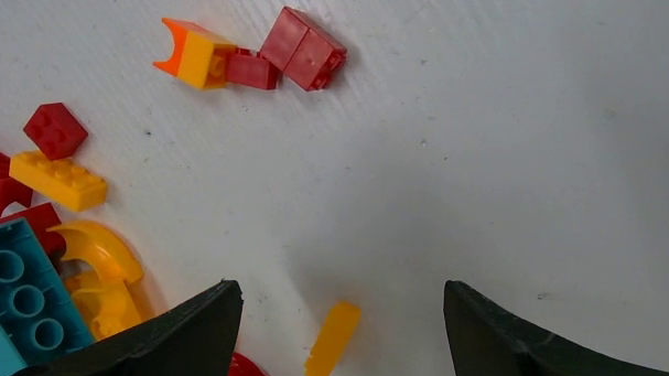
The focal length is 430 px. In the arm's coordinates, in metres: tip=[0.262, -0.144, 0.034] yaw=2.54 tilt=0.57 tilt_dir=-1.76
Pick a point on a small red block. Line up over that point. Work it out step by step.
Small red block: at (52, 128)
Where the gripper would land: (355, 264)
Error right in the picture ≈ -0.119 m
Error up in the picture ≈ 0.051 m
Picture right, in the arm's axes = (cos(yaw), sin(yaw)) = (cos(2.54), sin(2.54)) = (-0.824, 0.566)
Picture up, in the arm's axes = (-sin(yaw), cos(yaw)) = (-0.566, -0.824)
Move = error right × picture right + error up × picture up = -0.119 × (-0.824, 0.566) + 0.051 × (-0.566, -0.824) = (0.069, -0.109) m
Target = tip + move = (0.262, -0.144) + (0.069, -0.109) = (0.331, -0.253) m
Length of the move = √(0.069² + (-0.109)²) = 0.129 m
Lined up before the move (within 0.02 m)? 0.129 ≥ 0.02, so no
